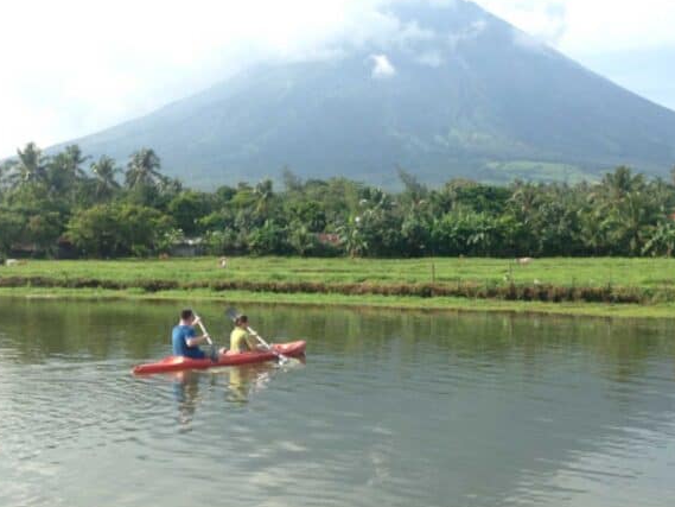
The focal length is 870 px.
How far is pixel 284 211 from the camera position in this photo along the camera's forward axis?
68.5m

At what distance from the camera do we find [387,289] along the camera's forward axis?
34.9m

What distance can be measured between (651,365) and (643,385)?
2.54 m

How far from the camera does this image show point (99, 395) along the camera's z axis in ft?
45.2

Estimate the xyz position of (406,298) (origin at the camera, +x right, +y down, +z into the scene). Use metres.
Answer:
(2.65, 1.73, 33.62)

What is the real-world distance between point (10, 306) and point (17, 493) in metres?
24.9

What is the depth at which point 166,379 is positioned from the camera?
15403 millimetres

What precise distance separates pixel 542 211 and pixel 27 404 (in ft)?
165

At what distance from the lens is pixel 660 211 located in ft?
192

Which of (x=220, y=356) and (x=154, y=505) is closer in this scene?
(x=154, y=505)

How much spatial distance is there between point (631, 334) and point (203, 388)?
13.1 meters

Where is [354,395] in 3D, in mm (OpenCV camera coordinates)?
(266, 2270, 13980)

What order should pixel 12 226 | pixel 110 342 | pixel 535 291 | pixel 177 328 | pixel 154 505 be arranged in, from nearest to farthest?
pixel 154 505 → pixel 177 328 → pixel 110 342 → pixel 535 291 → pixel 12 226

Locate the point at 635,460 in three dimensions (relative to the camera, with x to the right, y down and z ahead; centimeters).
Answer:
(348, 241, 1014)

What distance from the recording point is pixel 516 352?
19311 mm

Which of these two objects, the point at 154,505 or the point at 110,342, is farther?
the point at 110,342

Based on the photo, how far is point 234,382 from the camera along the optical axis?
15.4 m

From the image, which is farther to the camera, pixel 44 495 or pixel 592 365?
pixel 592 365

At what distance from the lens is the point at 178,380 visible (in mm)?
15334

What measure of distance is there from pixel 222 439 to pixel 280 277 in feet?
90.4

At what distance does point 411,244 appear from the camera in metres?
58.2

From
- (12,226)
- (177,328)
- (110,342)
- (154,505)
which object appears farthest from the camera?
(12,226)

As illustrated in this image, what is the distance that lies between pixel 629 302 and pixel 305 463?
2338 centimetres
